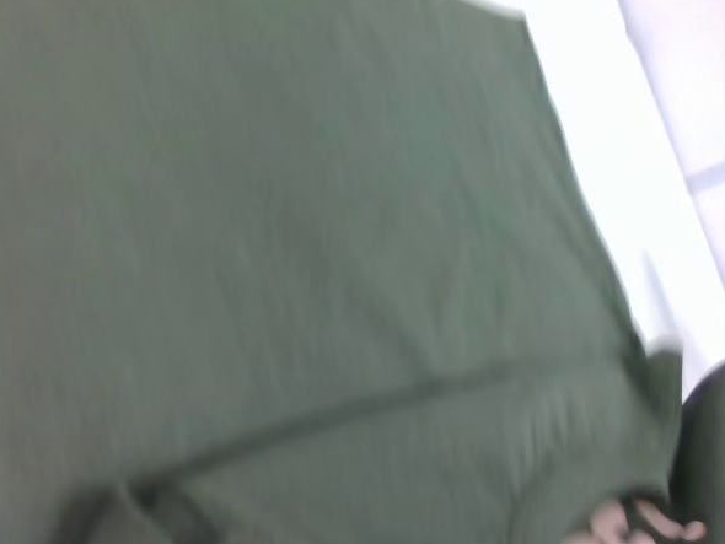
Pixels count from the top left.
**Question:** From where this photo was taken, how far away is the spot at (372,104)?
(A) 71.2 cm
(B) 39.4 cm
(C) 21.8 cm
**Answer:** (B)

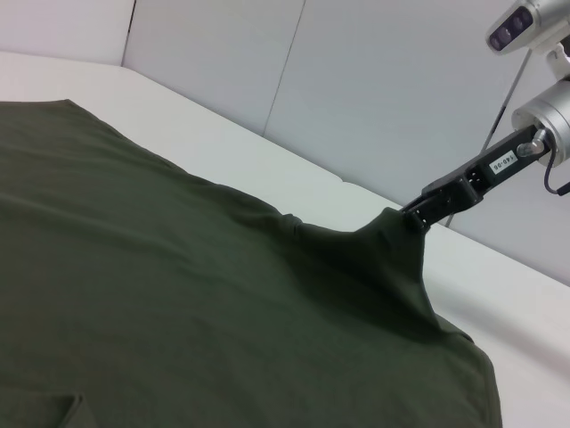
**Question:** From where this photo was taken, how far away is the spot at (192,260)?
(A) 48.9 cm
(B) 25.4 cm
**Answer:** (A)

